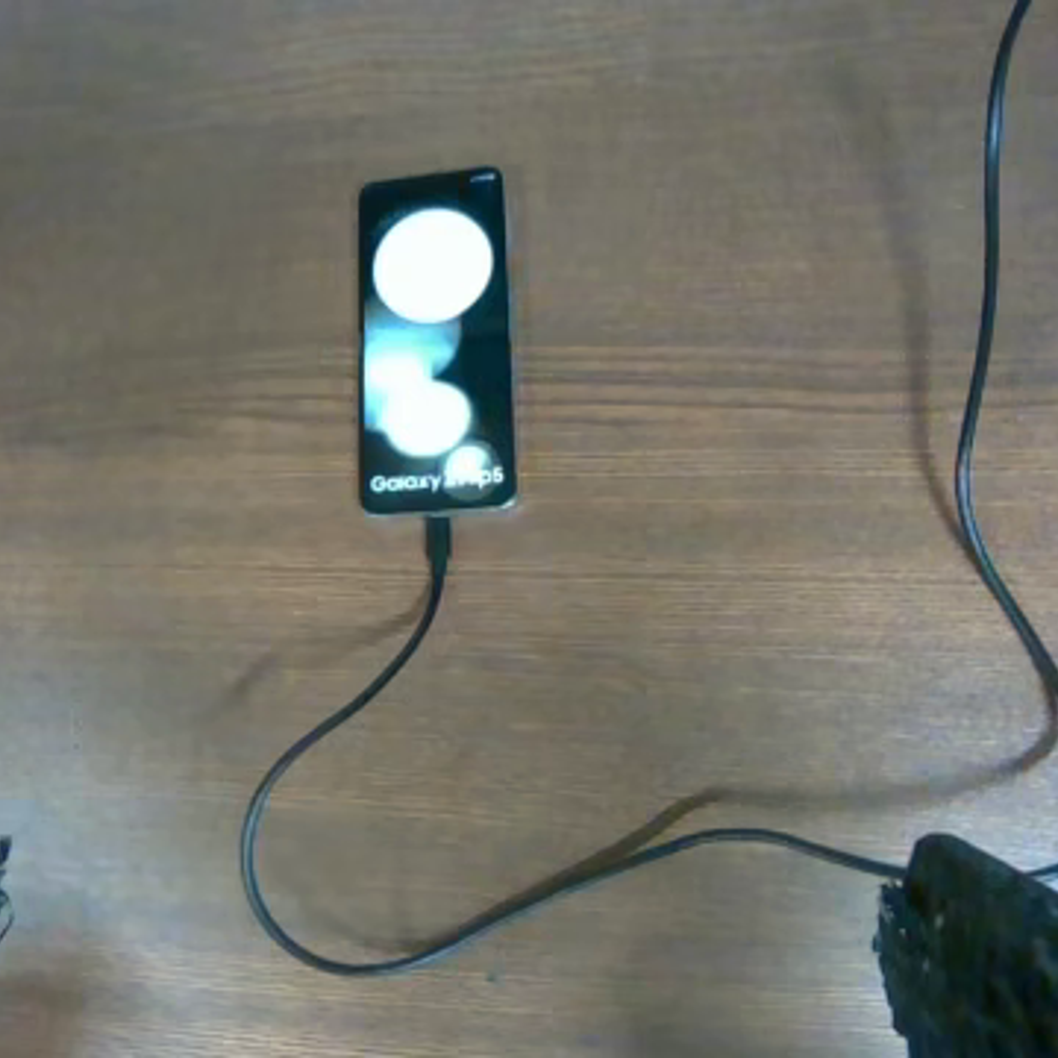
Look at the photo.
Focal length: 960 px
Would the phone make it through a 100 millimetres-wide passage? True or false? True.
